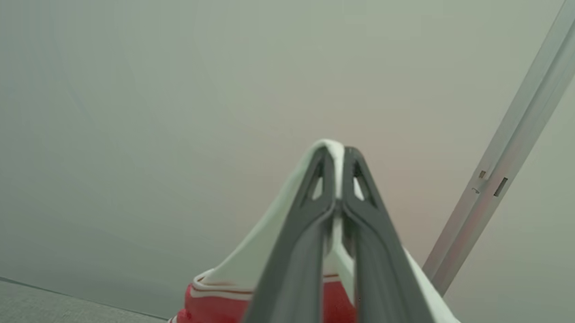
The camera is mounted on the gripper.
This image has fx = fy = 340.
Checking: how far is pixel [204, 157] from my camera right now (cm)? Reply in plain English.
Roughly 49.7 cm.

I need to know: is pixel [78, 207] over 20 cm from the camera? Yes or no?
yes

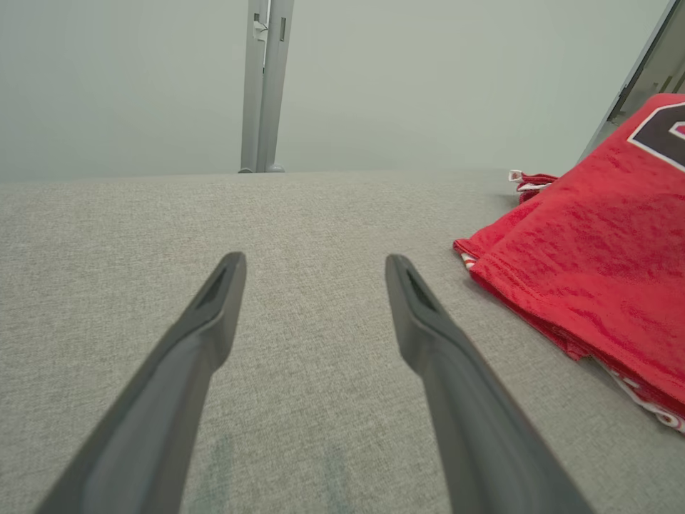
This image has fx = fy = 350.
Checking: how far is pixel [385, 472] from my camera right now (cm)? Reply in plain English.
Roughly 15.6 cm.

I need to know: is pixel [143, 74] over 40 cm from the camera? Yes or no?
yes

